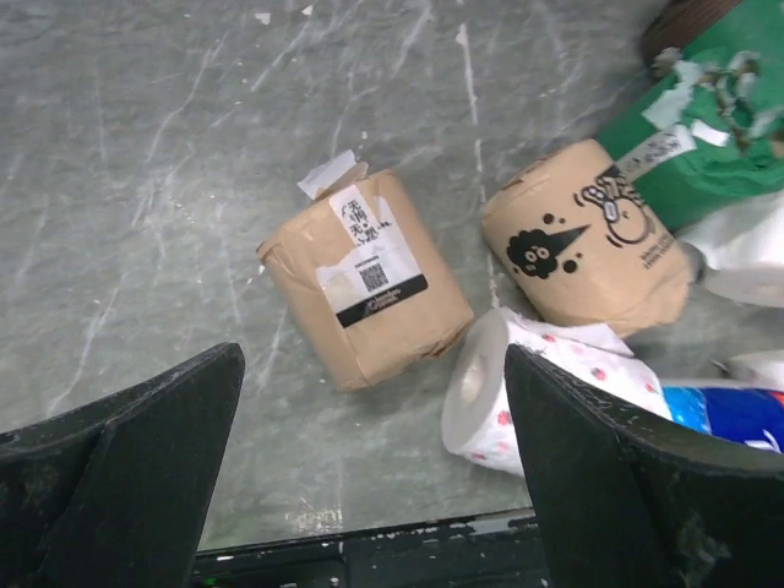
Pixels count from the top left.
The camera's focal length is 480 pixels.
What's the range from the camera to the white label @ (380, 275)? 11.7 inches
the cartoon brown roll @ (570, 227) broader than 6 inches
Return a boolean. false
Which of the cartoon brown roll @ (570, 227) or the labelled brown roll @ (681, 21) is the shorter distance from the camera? the cartoon brown roll
